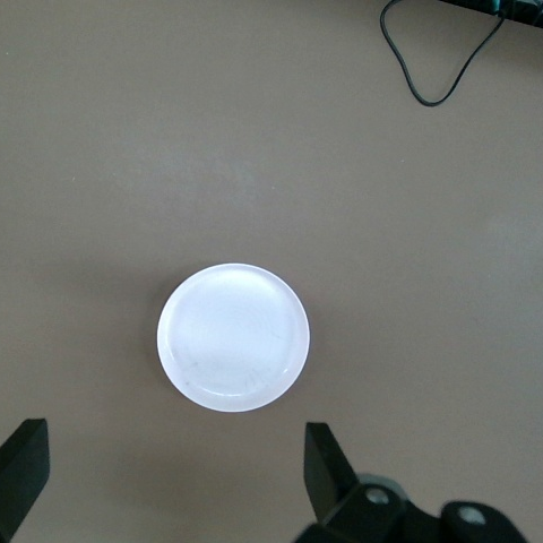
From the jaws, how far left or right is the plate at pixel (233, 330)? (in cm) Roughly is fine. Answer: Maybe 4 cm right.
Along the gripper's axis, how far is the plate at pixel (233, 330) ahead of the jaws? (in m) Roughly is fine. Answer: 0.37 m more.
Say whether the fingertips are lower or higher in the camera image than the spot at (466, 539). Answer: In the camera image, the fingertips appear higher than the spot at (466, 539).
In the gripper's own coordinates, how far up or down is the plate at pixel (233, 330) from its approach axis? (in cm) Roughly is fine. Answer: It's 6 cm down in the gripper's frame.
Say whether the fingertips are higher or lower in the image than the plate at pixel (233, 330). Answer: The fingertips are lower in the image.
